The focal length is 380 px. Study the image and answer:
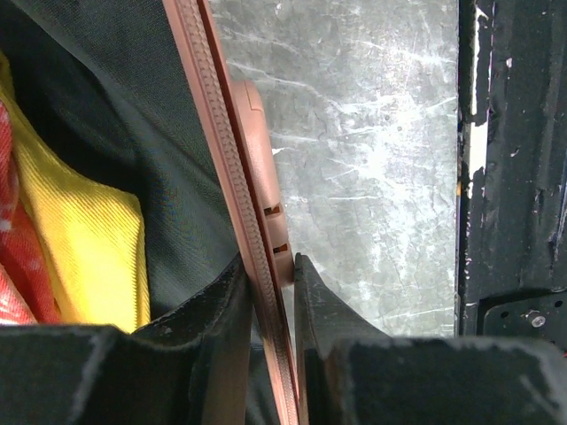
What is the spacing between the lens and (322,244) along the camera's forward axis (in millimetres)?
246

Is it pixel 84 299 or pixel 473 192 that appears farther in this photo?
pixel 473 192

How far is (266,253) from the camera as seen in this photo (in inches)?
4.74

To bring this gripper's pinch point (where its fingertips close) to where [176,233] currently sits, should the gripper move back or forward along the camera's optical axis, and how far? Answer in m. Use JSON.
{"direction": "forward", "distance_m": 0.040}

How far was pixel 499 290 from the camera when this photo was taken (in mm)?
272

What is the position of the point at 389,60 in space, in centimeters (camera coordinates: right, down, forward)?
(5.5, -7.9, 19.8)

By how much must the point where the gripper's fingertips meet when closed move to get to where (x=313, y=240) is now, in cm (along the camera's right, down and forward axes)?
(2.2, -0.1, 9.5)

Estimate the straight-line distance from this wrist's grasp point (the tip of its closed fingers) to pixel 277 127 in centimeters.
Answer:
8.9

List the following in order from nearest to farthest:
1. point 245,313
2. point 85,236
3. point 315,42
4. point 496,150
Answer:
point 245,313 → point 85,236 → point 315,42 → point 496,150

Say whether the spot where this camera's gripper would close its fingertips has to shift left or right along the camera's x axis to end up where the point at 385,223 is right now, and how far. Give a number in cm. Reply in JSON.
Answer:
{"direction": "right", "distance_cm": 6.8}

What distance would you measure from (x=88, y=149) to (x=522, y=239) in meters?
0.27

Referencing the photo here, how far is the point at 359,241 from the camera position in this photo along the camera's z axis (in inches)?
9.74

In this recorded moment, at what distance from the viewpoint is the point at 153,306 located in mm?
209

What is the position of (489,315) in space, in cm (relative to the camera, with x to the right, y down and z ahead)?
(15.2, 7.6, 27.6)

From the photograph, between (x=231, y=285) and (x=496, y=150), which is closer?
(x=231, y=285)

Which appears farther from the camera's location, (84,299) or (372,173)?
(372,173)

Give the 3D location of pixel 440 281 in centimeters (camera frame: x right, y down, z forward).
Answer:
(11.1, 4.9, 26.7)

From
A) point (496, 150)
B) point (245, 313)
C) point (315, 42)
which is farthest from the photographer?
point (496, 150)

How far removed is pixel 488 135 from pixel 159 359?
0.757 ft

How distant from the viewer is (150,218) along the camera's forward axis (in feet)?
0.62

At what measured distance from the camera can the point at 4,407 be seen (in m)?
0.03

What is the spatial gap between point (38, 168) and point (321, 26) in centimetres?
14.3

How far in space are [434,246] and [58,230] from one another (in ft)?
0.71

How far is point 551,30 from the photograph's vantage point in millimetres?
194

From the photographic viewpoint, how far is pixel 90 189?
0.539ft

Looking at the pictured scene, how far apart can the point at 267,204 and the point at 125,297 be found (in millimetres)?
102

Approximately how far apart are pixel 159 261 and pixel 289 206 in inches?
3.18
